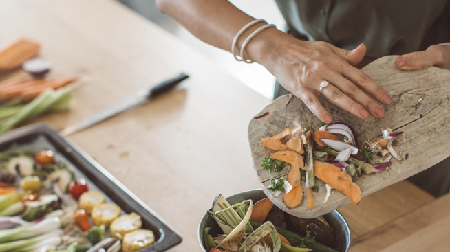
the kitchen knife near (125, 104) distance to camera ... 1332 mm.
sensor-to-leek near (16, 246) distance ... 1018 mm.
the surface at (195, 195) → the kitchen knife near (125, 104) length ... 287 mm.
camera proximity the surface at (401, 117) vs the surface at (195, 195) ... The surface at (401, 117).
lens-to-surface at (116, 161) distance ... 1202 mm.
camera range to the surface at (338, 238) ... 847 mm.
